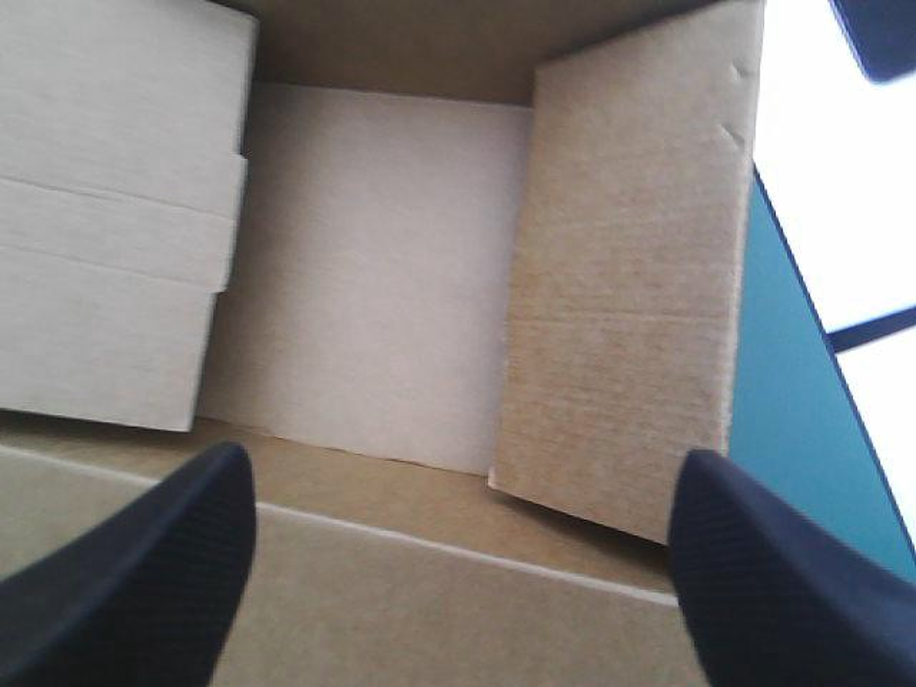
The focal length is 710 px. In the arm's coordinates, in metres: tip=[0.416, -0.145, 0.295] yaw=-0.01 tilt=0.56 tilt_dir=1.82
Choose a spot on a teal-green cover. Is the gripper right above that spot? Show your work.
Teal-green cover: at (799, 437)
Spot straight below the gripper: (529, 462)
Gap right in the picture ≈ 0.118 m
Gap up in the picture ≈ 0.014 m
Picture right, in the arm's axes = (cos(yaw), sin(yaw)) = (cos(-0.01), sin(-0.01)) = (1.000, -0.010)
Picture up, in the arm's axes = (-sin(yaw), cos(yaw)) = (0.010, 1.000)
Move = gap right · picture right + gap up · picture up = 0.118 · (1.000, -0.010) + 0.014 · (0.010, 1.000) = (0.118, 0.013) m
Target = tip + move = (0.416, -0.145) + (0.118, 0.013) = (0.534, -0.132) m
Length of the move = √(0.118² + 0.013²) = 0.119 m
Lined up (within 0.02 m)? 0.119 ≥ 0.02, so no
